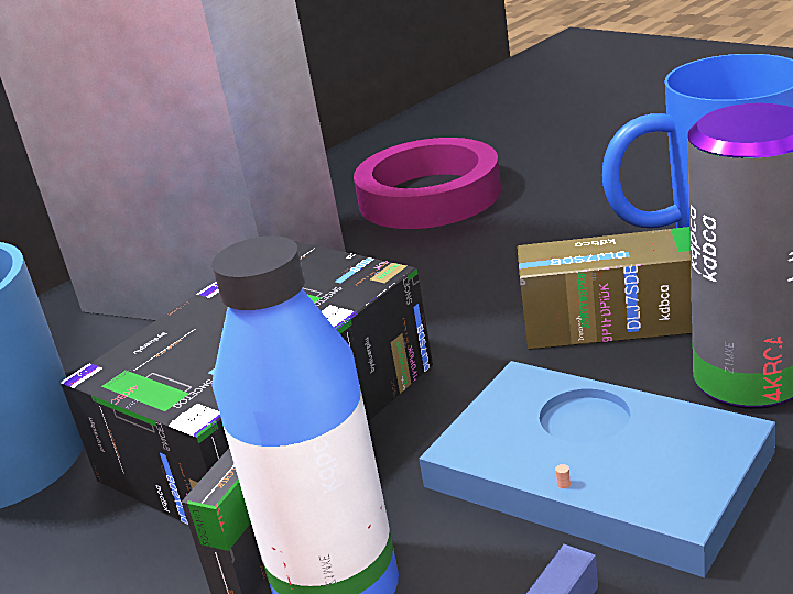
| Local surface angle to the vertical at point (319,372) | 23° |
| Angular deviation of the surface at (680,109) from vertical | 1° |
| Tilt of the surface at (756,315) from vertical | 0° |
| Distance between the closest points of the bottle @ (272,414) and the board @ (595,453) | 4.0 cm |
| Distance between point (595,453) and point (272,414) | 16.2 cm |
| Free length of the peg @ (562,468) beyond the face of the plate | 0.9 cm |
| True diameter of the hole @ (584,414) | 4.1 cm |
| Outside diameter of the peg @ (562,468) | 0.6 cm |
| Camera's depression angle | 29° |
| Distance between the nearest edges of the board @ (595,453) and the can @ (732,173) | 2.1 cm |
